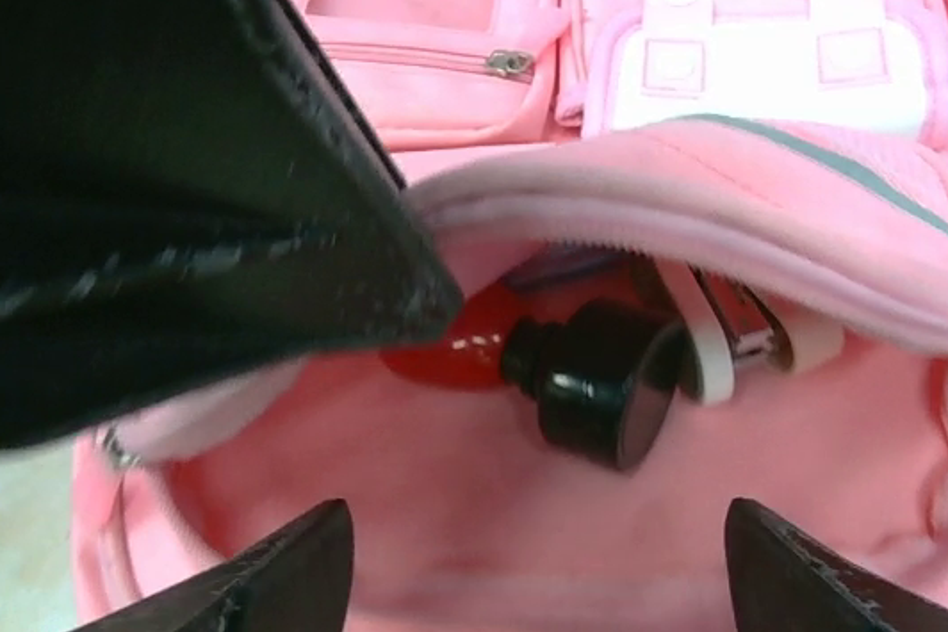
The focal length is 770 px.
<question>Compared with the jaws, is the black mass at (109, 194) on the left or the right?</question>
<answer>left</answer>
<question>how far is the black cap at (599, 381) off the gripper centerline, left or right? I need it in millimetres. Positive means right.</question>
<answer>13</answer>
<question>Along the approach direction, how far must the gripper still advance to reach the black cap at (599, 381)? I need it in millimetres.</question>
<answer>46</answer>
